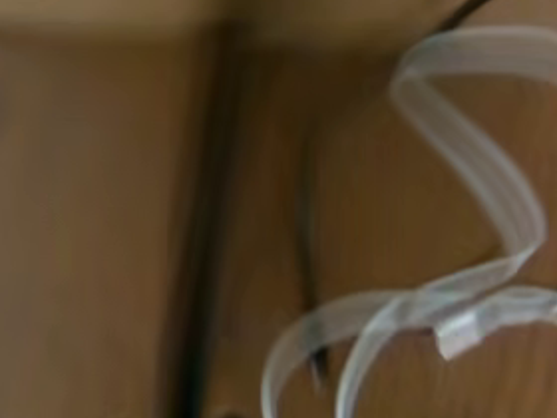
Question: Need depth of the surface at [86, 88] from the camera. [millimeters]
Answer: The depth is 420 millimeters.

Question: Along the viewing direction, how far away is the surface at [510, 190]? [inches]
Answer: Roughly 11.4 inches from the viewpoint.

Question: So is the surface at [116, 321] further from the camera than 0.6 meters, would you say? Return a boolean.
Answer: false

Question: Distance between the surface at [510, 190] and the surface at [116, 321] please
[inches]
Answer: They're about 8.6 inches apart.

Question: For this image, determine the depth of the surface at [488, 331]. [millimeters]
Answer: Roughly 280 millimeters from the viewpoint.

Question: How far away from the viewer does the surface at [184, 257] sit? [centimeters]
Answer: 35.7 centimeters or so.

